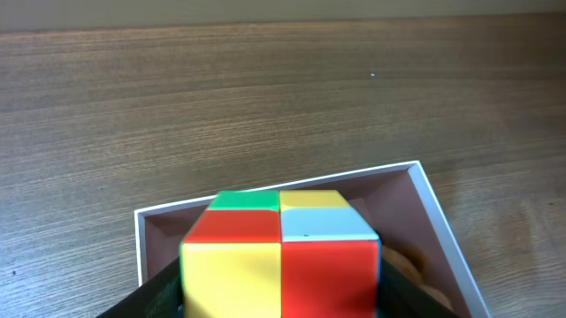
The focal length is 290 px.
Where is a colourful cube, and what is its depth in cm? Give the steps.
Location: (286, 264)
Opposite edges: (180, 254), (379, 254)
Size in the image = 379 - 180 = 199 px
Physical size ≈ 5.0 cm
Distance from the camera = focal length · physical size / size in the image = 290 · 5.0 / 199 = 7.3 cm
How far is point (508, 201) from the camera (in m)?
0.32
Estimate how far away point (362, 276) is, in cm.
7.3
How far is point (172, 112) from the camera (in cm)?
29.2
